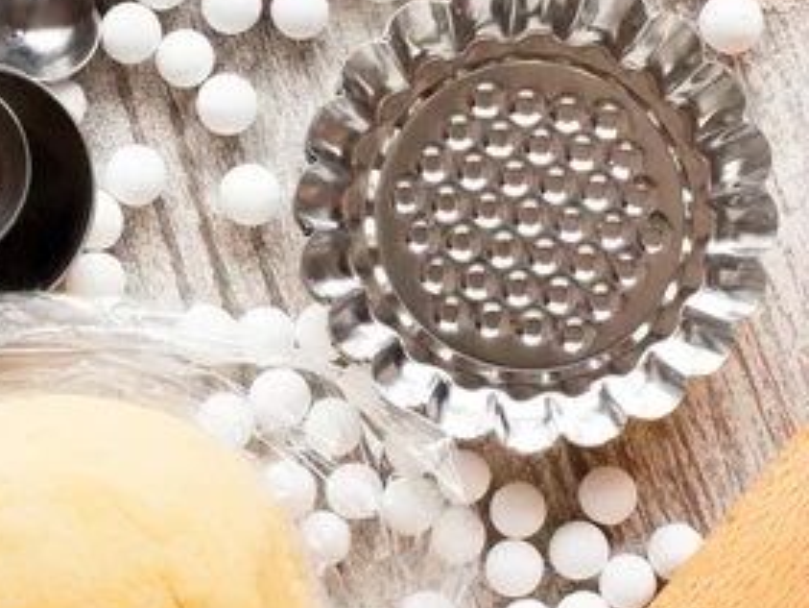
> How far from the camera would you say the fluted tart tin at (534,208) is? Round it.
52 centimetres from the camera.
